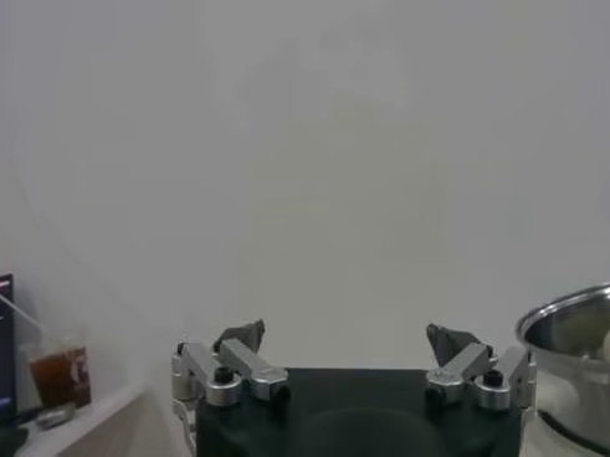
> Measure how far the surface at (102, 323) and the surface at (322, 49) are from each other. (in millimeters) Answer in a sentence.
From the surface at (102, 323) to the surface at (322, 49) it is 607 mm.
> how far away is the surface at (102, 323) from the camera in this shot
(in millimeters) Answer in a sentence.
Looking through the camera, the surface at (102, 323) is about 738 mm away.
> Estimate depth: the surface at (116, 55). (in millimeters) Answer in a sentence.
Seen from the camera, the surface at (116, 55) lies at a depth of 720 mm.
> Straight-line distance, the surface at (116, 55) to the surface at (295, 265)? (in millimeters) Answer in a sentence.
The vector from the surface at (116, 55) to the surface at (295, 265) has a length of 474 mm.
> Along the viewing direction, how far away is the surface at (322, 49)? (in millimeters) Answer in a sentence.
The range from the camera to the surface at (322, 49) is 681 mm.
> In this picture, how far from the camera is the surface at (205, 204)? (in millimeters) Answer in a sentence.
The distance between the lens and the surface at (205, 204) is 711 mm.
> What depth would a depth sensor at the camera report for the surface at (295, 265)? (in millimeters) Answer in a sentence.
The surface at (295, 265) is at a depth of 696 mm.
> I want to know how far the surface at (83, 277) is from the camera. (in millimeters) Answer in a sentence.
Seen from the camera, the surface at (83, 277) lies at a depth of 740 mm.
